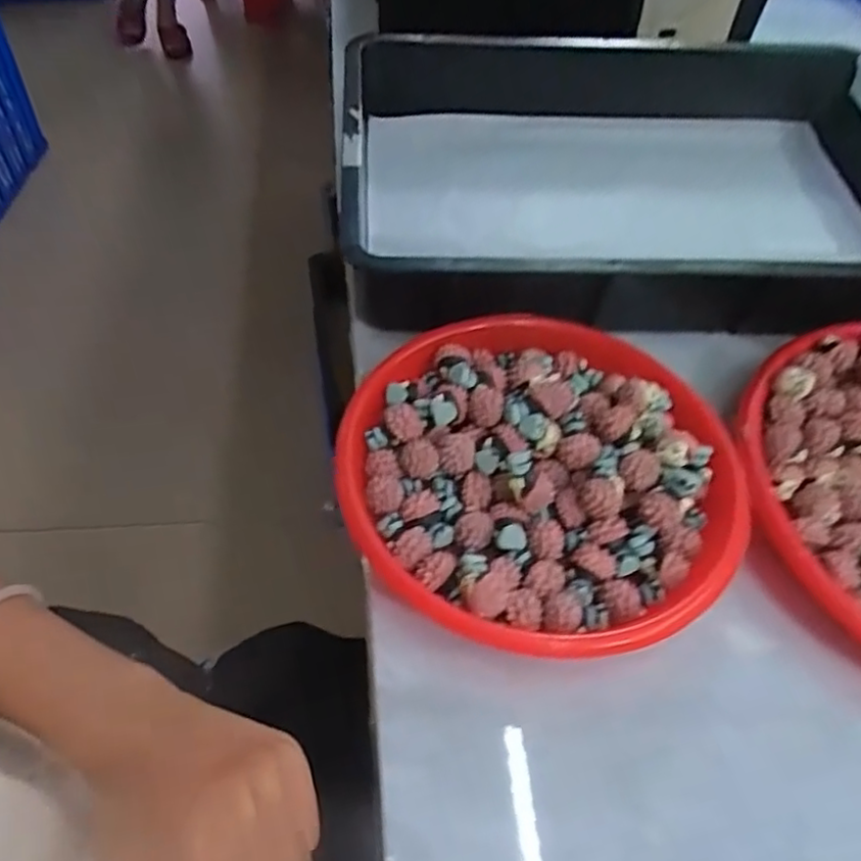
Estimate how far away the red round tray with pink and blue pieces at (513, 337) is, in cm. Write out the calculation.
Edges: (335, 495), (750, 495)
Real size ≈ 21.1 cm
Size in the image = 750 - 335 = 415 px
Focal length ≈ 660 px
Distance from the camera = focal length · real size / size in the image = 660 · 21.1 / 415 = 33.6 cm
